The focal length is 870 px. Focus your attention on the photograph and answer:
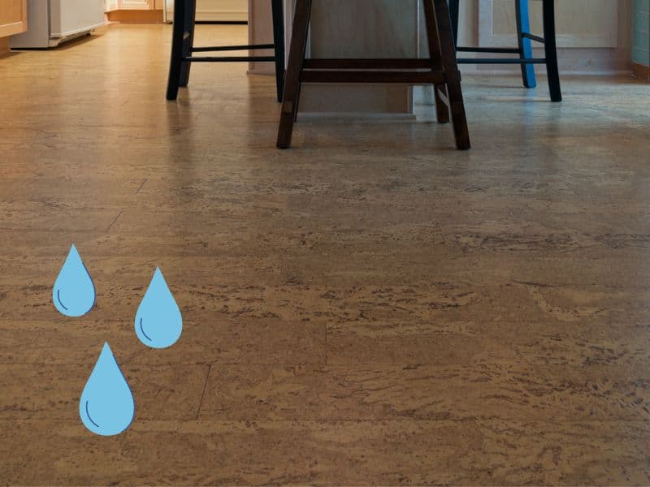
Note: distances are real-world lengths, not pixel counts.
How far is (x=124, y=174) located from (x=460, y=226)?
73 cm

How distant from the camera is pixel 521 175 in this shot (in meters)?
1.74

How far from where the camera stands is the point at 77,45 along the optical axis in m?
5.08

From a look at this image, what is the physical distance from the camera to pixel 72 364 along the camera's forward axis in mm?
855

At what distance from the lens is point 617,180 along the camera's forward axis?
1.70 metres

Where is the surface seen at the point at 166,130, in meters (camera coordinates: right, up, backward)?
(-0.41, 0.30, -2.26)

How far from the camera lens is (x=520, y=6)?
130 inches

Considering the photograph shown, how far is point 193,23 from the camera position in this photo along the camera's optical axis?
3154 millimetres

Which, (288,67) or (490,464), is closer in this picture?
(490,464)

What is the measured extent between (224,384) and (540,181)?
41.5 inches

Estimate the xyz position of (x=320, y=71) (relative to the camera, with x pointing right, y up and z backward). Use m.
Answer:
(-0.01, 0.42, -2.08)

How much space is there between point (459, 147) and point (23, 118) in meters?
1.23

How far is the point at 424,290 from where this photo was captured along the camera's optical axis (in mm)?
1068

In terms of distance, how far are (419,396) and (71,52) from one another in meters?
4.28

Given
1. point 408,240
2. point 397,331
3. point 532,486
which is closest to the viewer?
point 532,486

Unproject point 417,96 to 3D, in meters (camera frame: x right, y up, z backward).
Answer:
(0.34, 0.54, -3.15)

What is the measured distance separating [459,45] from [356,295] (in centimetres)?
298

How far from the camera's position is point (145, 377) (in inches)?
32.3

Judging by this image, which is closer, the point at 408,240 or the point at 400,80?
the point at 408,240

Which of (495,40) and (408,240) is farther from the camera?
(495,40)

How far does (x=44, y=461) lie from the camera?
2.20 ft

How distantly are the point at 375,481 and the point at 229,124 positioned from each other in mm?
1805

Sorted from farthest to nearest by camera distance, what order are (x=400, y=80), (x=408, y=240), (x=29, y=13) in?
(x=29, y=13), (x=400, y=80), (x=408, y=240)
